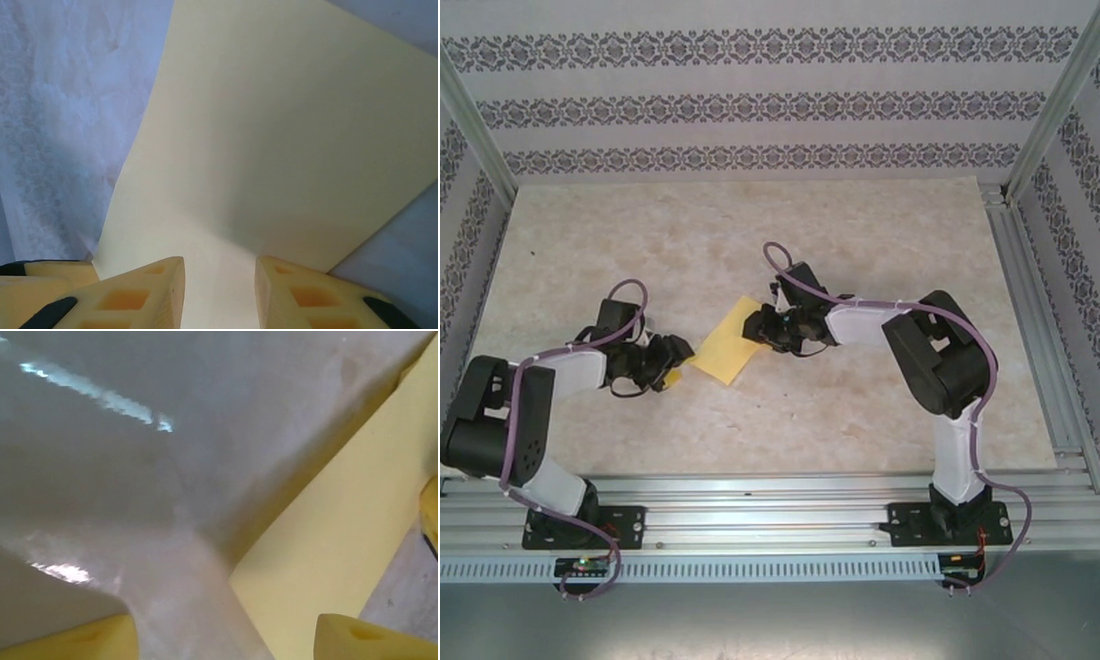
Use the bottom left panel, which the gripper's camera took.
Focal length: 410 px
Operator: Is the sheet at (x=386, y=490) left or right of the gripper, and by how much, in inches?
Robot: Right by 2.4 in.
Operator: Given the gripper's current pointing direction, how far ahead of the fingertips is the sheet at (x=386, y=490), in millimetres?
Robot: 73 mm.
